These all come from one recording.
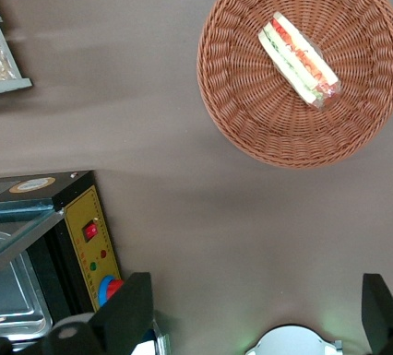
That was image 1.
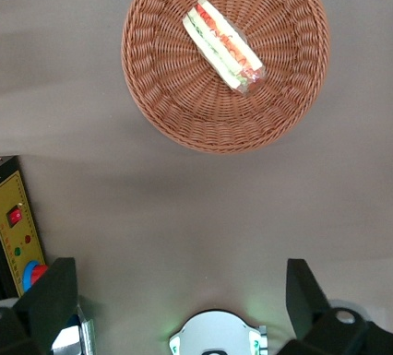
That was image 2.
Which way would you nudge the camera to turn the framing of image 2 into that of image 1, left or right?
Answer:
left
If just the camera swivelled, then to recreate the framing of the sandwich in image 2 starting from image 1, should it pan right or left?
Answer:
right
